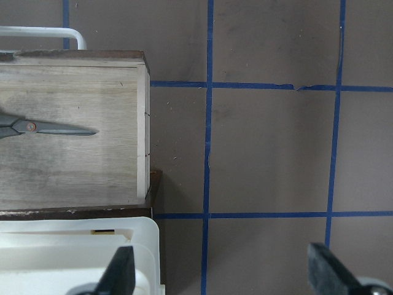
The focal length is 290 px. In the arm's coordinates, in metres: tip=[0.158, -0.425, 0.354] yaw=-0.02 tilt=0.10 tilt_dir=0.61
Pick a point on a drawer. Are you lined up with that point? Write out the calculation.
Drawer: pixel (74, 154)
Spot straight below the gripper: (190, 172)
Gap right in the picture: about -0.158 m
Gap up in the picture: about 0.045 m
Picture right, in the arm's axes = (cos(yaw), sin(yaw)) = (cos(-0.02), sin(-0.02)) = (1.000, -0.020)
Picture up, in the arm's axes = (-sin(yaw), cos(yaw)) = (0.020, 1.000)
Move = gap right * picture right + gap up * picture up = -0.158 * (1.000, -0.020) + 0.045 * (0.020, 1.000) = (-0.157, 0.048) m
Goal = tip + move = (0.158, -0.425) + (-0.157, 0.048) = (0.001, -0.377) m
Length of the move = sqrt((-0.157)^2 + 0.048^2) = 0.164 m
Lined up (within 0.02 m)? 0.164 >= 0.02, so no
